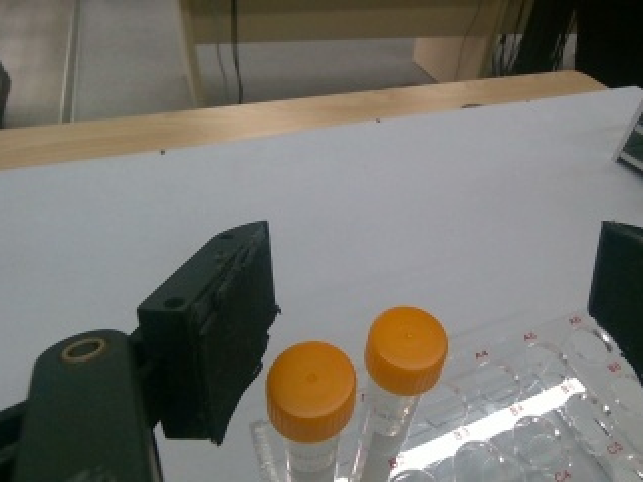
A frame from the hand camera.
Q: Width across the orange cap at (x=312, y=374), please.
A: About 20 mm
